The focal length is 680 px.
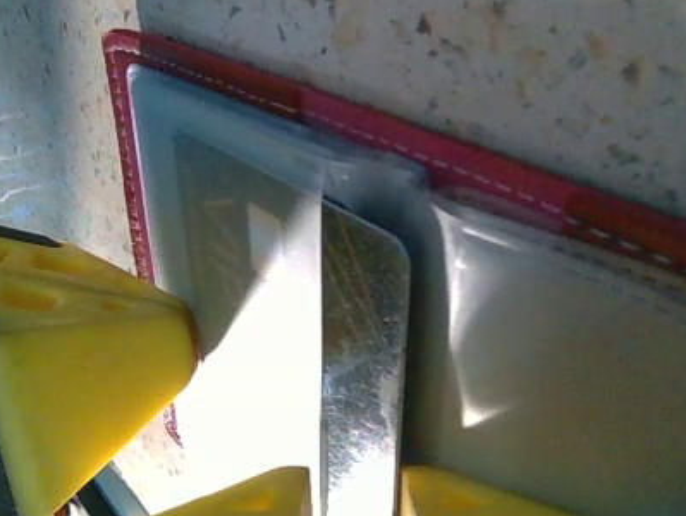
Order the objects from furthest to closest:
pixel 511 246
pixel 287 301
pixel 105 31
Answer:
pixel 105 31
pixel 287 301
pixel 511 246

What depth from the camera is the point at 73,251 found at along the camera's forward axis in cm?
13.9

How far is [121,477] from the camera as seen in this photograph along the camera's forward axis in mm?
287

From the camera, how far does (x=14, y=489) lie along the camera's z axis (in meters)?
0.104

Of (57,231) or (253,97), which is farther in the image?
(57,231)

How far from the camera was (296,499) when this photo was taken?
79mm

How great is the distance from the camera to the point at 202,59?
109mm

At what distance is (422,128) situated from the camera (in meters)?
0.077

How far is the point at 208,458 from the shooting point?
0.496 feet

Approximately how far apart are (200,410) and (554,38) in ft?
0.364

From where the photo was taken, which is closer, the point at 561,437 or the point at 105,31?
the point at 561,437

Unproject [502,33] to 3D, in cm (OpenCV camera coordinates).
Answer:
(1.6, -2.2, 6.5)

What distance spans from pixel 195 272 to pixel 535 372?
0.235ft

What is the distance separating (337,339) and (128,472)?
0.215 metres

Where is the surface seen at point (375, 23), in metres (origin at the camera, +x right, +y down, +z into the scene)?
(0.004, -0.027, 0.078)

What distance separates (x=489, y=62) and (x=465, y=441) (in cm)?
4.4

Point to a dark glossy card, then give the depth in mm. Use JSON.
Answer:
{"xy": [365, 346], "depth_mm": 87}

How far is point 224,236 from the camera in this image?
0.108 metres
